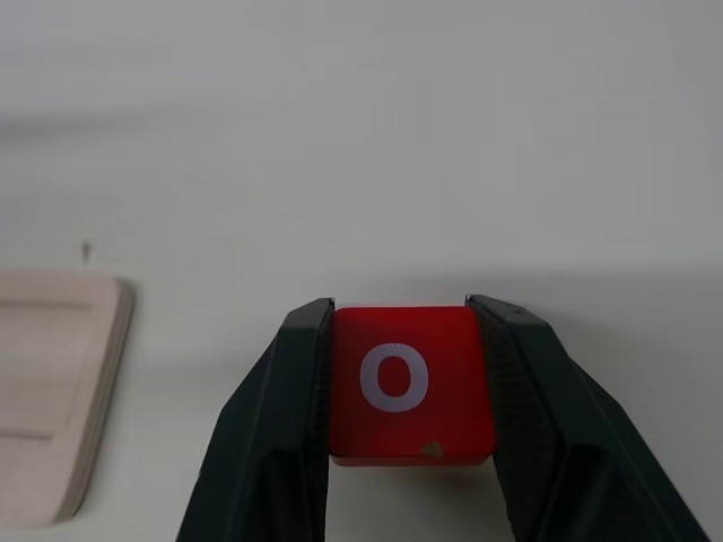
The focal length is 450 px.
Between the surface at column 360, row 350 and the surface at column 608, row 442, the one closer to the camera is the surface at column 608, row 442.
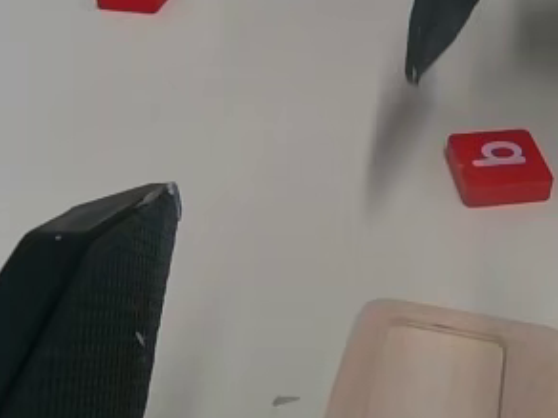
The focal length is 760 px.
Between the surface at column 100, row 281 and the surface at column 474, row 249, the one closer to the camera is the surface at column 100, row 281.
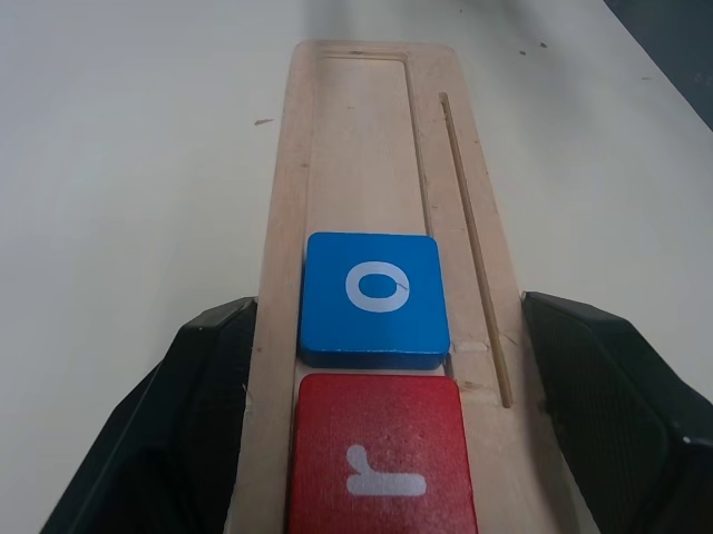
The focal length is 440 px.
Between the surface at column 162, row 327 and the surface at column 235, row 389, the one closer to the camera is the surface at column 235, row 389.
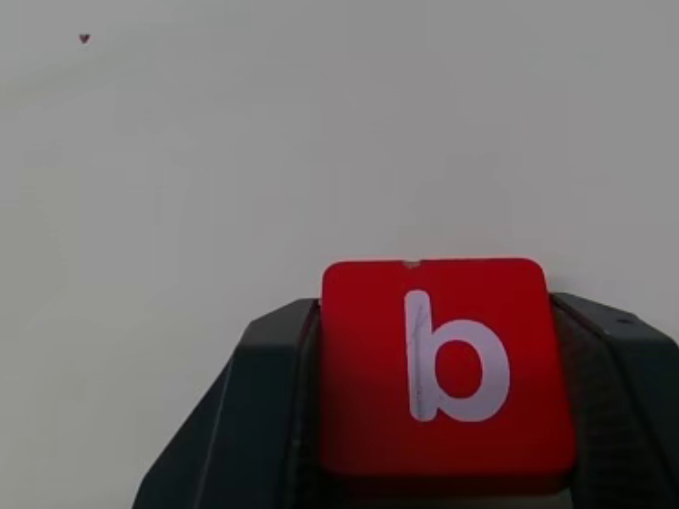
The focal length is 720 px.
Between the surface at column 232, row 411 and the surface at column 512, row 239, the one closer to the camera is the surface at column 232, row 411.
